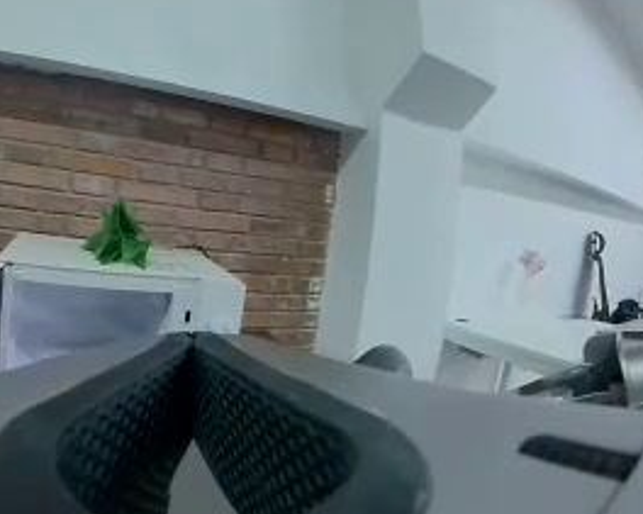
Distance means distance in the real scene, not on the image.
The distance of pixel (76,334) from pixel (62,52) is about 648mm.
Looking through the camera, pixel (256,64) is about 880mm away.
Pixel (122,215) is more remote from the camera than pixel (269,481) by 507mm.
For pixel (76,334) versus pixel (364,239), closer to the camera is pixel (76,334).
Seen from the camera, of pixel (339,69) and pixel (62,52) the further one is pixel (339,69).
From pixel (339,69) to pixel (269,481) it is 1143mm.
